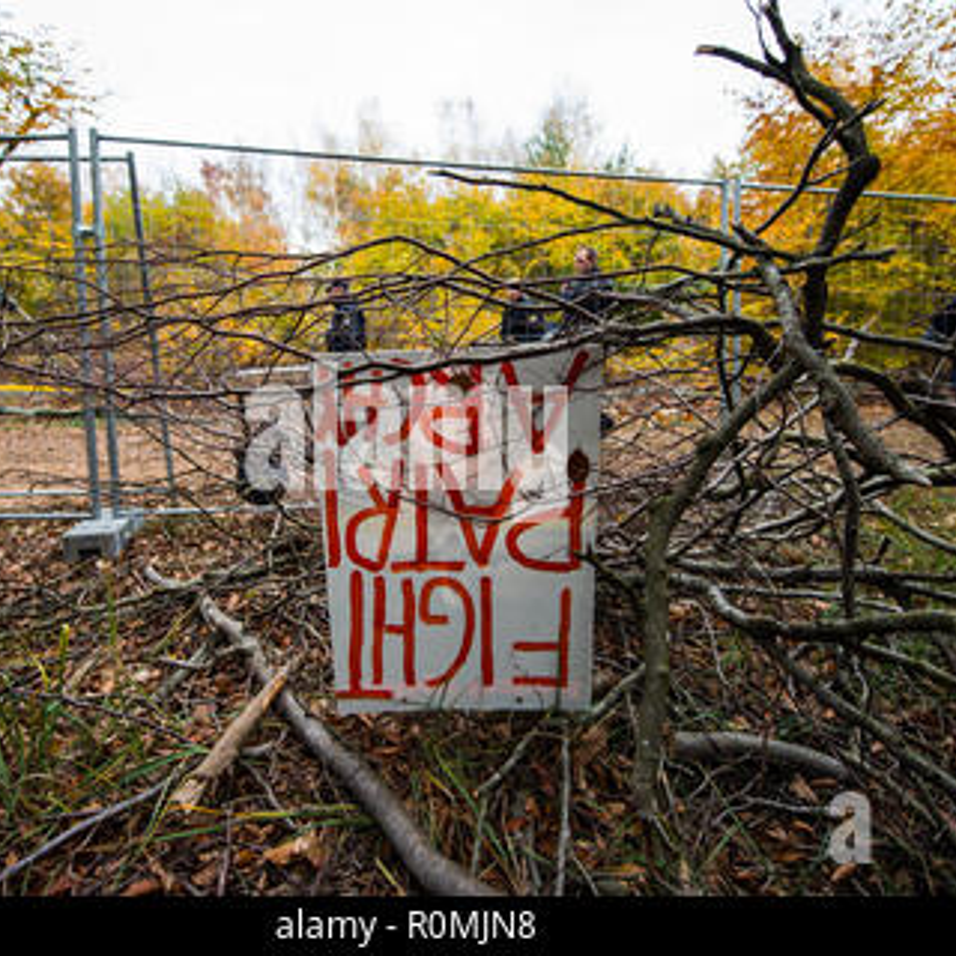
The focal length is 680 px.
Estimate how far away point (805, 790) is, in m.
2.075
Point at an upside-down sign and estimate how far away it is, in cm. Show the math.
Position in the image: (458, 530)
Opposite edges: (458, 359), (461, 706)
Span in the image = sqrt((461 - 458)^2 + (706 - 359)^2) = 347 px
True span: about 108.6 cm
Depth = focal length * true span / span in the image = 680 * 108.6 / 347 = 212.8 cm
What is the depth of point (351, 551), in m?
2.138
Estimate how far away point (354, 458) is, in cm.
213.6
